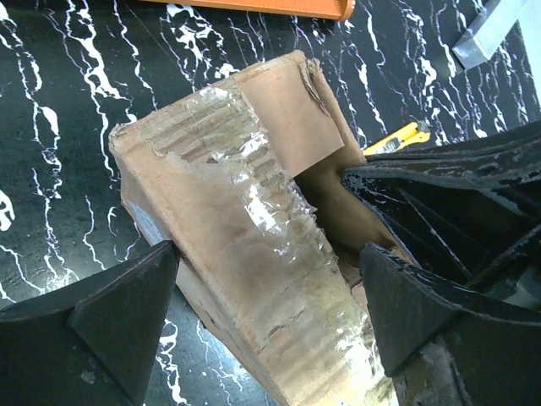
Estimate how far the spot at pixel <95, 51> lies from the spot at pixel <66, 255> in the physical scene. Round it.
8 inches
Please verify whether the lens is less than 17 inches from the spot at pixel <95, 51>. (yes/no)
Yes
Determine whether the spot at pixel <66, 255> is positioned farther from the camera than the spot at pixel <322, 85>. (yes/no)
Yes
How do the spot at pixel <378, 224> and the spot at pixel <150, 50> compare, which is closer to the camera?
The spot at pixel <378, 224>
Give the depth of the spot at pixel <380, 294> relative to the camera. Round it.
5 inches
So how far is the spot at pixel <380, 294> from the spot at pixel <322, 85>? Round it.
4 inches
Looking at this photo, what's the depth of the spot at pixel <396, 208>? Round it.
6 inches
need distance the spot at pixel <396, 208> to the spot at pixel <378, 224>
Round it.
1 inch
